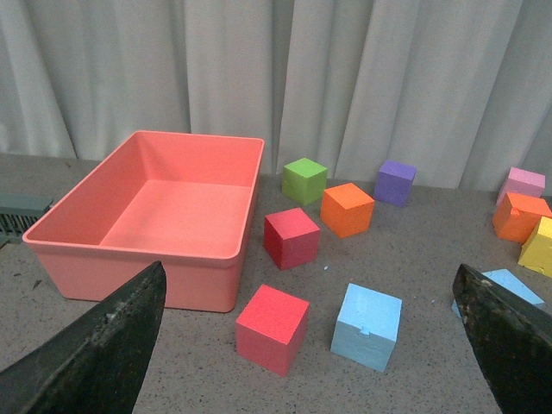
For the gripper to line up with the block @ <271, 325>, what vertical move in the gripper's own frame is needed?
20.6 centimetres down relative to the gripper axis.
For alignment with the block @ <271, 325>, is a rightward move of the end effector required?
No.
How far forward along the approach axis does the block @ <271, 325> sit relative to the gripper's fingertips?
16.4 centimetres ahead.
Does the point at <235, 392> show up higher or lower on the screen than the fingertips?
The point at <235, 392> is lower in the photo.
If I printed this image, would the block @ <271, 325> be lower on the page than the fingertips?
Yes.
